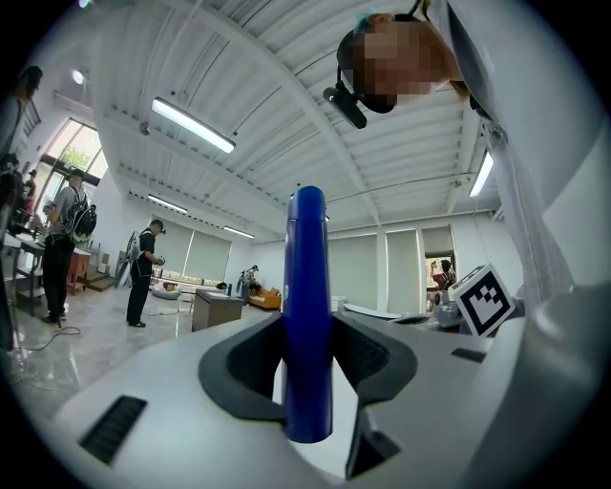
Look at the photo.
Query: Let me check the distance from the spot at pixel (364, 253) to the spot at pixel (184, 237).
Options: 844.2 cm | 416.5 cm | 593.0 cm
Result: 593.0 cm
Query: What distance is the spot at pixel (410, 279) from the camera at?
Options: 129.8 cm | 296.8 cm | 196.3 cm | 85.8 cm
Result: 296.8 cm
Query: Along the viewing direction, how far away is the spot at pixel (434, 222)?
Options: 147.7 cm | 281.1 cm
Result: 281.1 cm
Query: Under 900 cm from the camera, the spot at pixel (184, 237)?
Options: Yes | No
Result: Yes
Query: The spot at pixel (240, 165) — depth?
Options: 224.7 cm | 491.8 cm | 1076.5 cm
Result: 224.7 cm
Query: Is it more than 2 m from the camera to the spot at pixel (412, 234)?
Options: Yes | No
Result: Yes
